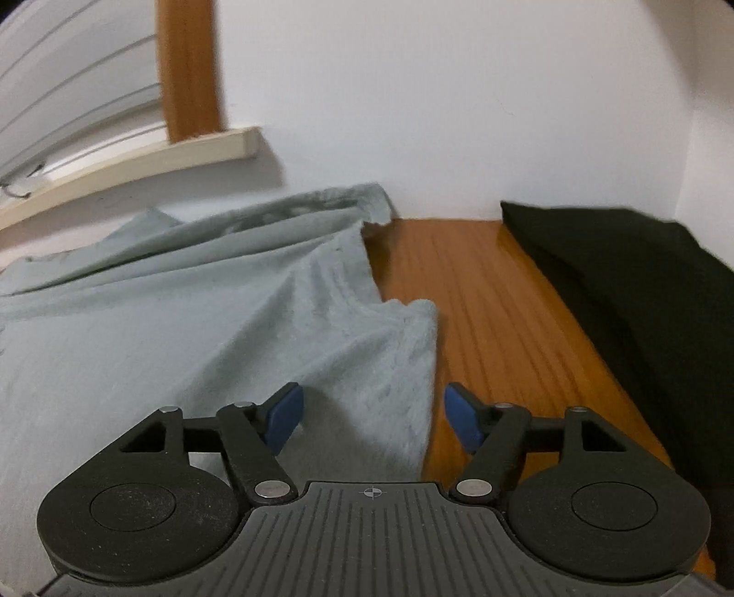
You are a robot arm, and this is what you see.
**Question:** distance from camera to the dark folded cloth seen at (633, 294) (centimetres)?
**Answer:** 20.9 cm

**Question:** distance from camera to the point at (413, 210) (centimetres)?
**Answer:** 37.4 cm

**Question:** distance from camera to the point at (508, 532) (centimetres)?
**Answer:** 4.3 cm

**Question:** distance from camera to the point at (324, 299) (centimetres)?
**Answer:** 23.5 cm

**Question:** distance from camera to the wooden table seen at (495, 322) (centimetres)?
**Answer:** 22.7 cm

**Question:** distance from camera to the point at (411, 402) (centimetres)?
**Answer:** 16.2 cm

